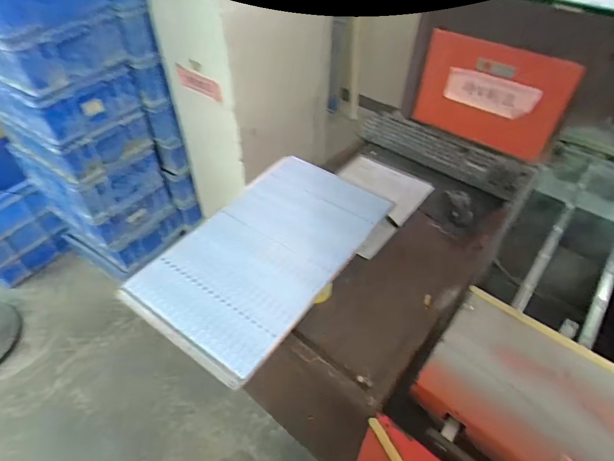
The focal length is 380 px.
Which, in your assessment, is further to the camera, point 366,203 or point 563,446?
point 366,203

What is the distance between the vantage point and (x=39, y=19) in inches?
41.34

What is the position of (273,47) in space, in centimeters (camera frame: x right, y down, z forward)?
(-14.3, -78.0, 160.7)

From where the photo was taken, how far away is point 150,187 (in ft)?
5.125

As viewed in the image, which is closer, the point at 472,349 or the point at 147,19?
the point at 472,349

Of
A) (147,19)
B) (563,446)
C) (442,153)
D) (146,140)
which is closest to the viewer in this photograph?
(563,446)

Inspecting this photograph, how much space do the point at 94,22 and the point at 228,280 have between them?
1.002 meters

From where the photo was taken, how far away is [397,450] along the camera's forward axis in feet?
1.658

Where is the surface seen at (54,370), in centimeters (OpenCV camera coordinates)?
(-95.3, 52.9, 142.1)

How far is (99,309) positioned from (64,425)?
1.553 ft

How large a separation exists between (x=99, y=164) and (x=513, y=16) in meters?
1.313

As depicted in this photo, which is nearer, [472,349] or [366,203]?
[472,349]

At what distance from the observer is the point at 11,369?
4.975ft

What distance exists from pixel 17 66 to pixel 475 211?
127.7cm

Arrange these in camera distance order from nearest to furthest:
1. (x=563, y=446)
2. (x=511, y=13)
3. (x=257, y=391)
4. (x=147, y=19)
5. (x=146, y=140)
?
(x=563, y=446) < (x=511, y=13) < (x=257, y=391) < (x=147, y=19) < (x=146, y=140)

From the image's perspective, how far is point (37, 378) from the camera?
4.701 feet

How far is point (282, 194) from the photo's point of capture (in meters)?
0.830

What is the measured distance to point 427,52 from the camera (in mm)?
924

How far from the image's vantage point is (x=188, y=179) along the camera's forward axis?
65.69 inches

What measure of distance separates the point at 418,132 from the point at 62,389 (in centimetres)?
151.3

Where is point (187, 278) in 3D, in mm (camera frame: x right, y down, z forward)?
(-206, 82, 645)

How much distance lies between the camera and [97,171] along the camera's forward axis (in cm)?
134.9

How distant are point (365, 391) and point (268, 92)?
55.14 inches
